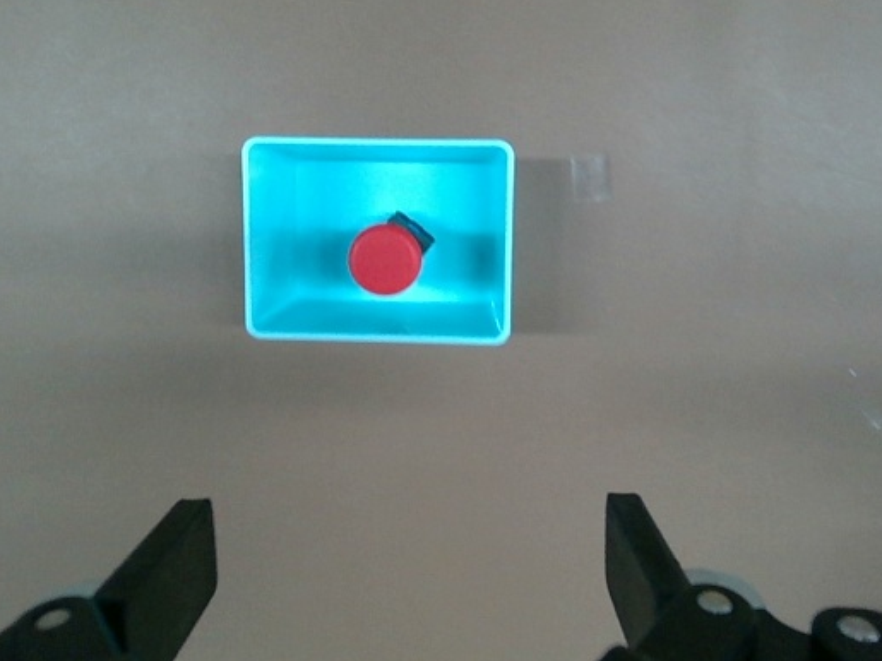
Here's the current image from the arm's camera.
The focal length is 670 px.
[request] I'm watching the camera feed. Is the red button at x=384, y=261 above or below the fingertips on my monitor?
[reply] above
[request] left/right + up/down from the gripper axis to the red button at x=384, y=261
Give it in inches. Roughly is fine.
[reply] 1 in left, then 2 in up
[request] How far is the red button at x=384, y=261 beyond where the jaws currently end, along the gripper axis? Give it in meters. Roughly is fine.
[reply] 0.19 m
